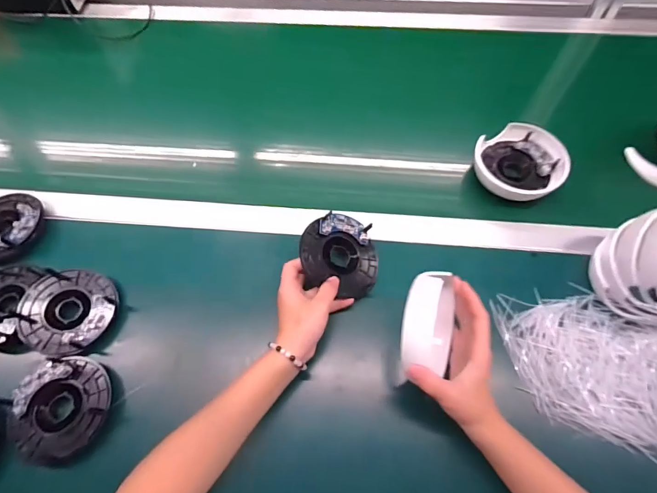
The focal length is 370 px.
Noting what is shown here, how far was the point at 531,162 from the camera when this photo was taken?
50.1cm

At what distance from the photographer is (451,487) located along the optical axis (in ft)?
1.122

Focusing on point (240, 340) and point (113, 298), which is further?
point (240, 340)

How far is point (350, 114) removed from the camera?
1.129m

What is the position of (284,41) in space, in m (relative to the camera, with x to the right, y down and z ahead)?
(-0.118, -0.555, 1.018)

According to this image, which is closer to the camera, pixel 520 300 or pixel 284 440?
pixel 284 440

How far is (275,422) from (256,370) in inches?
2.68

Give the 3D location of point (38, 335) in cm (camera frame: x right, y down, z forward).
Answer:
(-33.3, 10.3, 42.9)

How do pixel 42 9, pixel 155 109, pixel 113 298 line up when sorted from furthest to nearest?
pixel 155 109 > pixel 42 9 > pixel 113 298

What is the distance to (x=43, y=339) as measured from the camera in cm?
42.9

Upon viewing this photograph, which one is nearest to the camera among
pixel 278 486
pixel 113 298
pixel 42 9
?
pixel 278 486

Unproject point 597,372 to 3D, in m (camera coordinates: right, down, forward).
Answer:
(0.293, 0.136, 0.386)

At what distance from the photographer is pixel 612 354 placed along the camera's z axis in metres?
0.396

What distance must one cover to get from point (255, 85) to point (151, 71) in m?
0.269

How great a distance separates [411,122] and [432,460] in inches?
37.03

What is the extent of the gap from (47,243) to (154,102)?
60.8 cm

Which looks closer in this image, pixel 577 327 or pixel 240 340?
pixel 577 327

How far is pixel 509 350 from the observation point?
407mm

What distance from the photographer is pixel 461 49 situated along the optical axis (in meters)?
0.936

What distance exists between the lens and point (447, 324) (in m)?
0.401

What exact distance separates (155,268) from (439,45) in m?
0.885

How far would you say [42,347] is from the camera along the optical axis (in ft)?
1.395

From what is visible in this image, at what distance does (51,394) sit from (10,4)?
75.2cm
